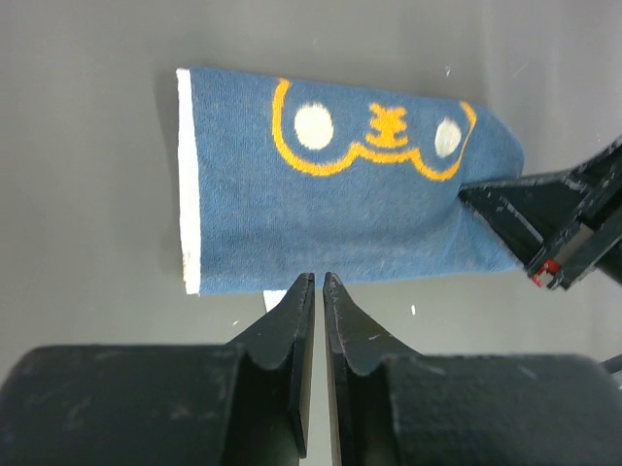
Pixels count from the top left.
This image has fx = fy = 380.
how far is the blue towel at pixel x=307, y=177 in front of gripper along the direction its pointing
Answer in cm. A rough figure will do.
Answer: 10 cm
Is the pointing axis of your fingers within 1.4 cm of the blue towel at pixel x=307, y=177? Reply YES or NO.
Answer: NO
